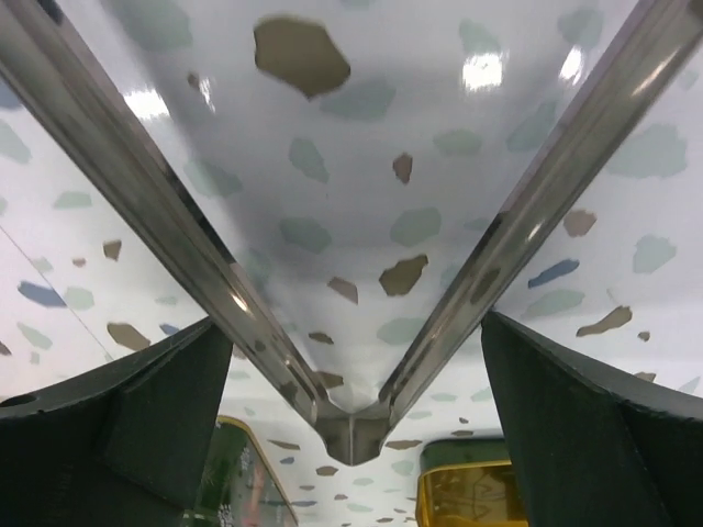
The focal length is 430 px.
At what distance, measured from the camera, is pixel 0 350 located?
7.05 inches

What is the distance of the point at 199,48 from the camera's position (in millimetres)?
93

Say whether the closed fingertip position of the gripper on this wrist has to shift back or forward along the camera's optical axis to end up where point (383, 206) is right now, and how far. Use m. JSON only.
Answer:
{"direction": "back", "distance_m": 0.030}

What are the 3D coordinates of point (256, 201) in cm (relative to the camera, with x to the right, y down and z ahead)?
(-2.9, -1.9, 12.0)

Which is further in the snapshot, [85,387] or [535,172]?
[535,172]

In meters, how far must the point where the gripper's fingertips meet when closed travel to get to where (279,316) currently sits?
0.028

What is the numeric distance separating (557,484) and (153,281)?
0.430 feet

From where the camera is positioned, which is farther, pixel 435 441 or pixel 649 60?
pixel 435 441

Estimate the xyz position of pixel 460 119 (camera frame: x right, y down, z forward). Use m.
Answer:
(0.024, -0.035, 0.101)

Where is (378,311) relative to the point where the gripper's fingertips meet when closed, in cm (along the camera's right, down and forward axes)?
(0.8, -0.4, 0.0)

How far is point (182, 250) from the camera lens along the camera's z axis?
0.371 feet

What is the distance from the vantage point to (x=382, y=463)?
23.7cm

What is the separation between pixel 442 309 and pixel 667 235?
2.67 inches

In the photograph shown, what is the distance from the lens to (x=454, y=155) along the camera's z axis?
107 millimetres

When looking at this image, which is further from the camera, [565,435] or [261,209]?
[261,209]

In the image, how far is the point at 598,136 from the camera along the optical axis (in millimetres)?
97

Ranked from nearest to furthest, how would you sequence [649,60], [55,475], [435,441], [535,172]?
[55,475], [649,60], [535,172], [435,441]

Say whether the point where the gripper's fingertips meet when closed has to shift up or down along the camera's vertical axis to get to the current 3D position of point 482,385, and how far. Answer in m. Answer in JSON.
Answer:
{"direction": "down", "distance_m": 0.030}

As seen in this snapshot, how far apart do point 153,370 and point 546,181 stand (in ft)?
0.335

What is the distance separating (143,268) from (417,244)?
8.9 centimetres

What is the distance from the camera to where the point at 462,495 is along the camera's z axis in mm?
205

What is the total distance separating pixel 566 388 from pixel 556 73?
67 millimetres

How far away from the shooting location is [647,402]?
73 mm

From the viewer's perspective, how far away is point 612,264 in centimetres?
12.9

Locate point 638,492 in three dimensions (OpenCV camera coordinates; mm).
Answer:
(44, 35, 67)

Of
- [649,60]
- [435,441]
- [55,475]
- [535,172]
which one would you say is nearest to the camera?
[55,475]

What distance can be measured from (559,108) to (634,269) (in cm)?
6.2
